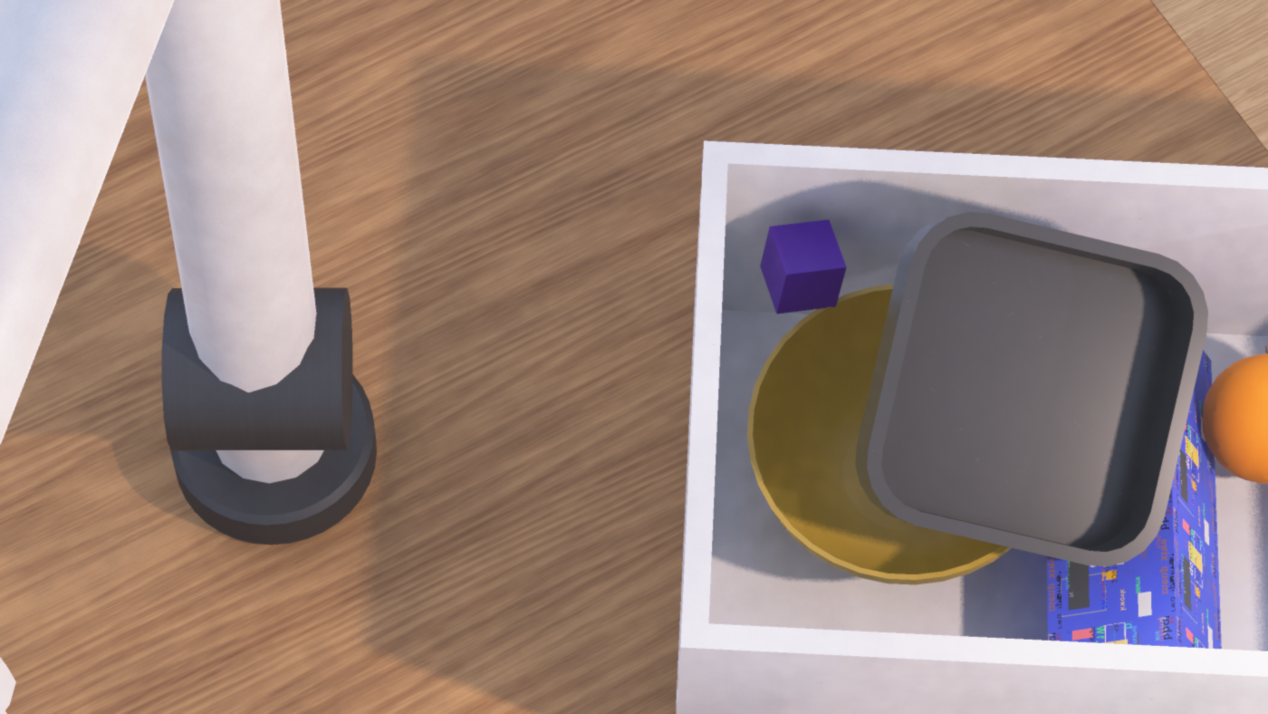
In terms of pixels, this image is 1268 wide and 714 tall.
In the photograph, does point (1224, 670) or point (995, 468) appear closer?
point (1224, 670)

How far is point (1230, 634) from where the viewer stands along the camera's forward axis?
186.0cm

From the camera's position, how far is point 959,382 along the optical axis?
1.778m

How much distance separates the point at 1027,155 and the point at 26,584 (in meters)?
0.650

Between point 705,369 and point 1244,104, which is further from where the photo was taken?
point 1244,104

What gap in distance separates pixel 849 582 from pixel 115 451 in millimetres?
429

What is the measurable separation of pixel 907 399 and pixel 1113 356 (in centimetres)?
11.4

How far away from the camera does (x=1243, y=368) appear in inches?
72.19

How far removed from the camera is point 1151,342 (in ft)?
5.855

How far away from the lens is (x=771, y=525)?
1.888 meters

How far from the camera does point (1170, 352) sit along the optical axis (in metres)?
1.781

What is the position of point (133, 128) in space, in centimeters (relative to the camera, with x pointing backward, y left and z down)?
(-201.0, 30.4, -13.9)

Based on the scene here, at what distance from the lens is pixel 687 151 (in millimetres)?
2006

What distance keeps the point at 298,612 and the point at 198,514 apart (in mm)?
83

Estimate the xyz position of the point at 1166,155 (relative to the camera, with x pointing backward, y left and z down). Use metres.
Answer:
(-2.009, -0.324, -0.123)

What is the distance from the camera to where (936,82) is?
2032 mm

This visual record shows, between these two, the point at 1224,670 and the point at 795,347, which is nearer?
the point at 1224,670
